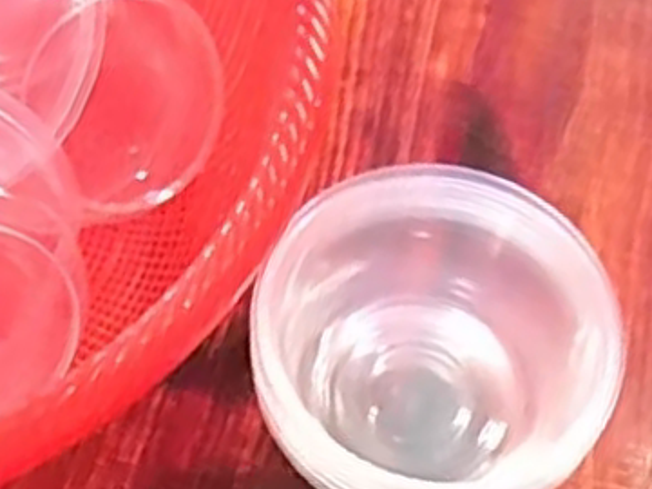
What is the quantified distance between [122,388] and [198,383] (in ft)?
0.411

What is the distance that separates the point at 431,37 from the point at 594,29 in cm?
7.6

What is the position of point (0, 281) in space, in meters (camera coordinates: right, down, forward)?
(-0.112, 0.013, 0.402)

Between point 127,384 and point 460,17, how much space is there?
0.941 feet

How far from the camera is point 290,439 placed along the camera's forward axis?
36.4 cm

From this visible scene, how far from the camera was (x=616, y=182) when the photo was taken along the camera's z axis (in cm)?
49.8

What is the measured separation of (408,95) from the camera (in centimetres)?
51.7

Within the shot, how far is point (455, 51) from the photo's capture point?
529 mm

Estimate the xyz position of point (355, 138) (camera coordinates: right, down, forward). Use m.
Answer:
(0.013, -0.046, 0.504)

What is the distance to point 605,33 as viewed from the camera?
0.538m

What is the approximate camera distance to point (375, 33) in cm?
53.2

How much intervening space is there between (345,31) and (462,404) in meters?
0.196

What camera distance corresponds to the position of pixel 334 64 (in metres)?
0.523

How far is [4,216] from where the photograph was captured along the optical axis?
375mm

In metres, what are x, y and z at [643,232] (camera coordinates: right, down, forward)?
(0.132, -0.005, 0.486)

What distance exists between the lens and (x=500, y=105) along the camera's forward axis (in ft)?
1.693
